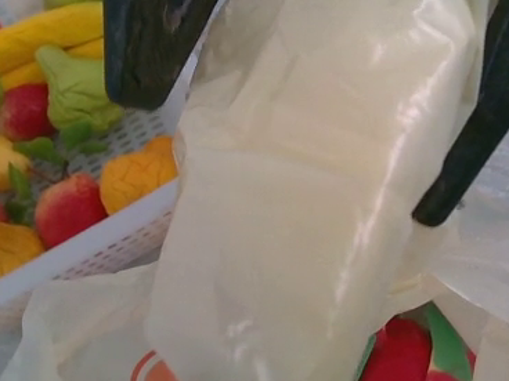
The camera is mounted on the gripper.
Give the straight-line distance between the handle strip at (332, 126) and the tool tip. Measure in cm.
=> 4.6
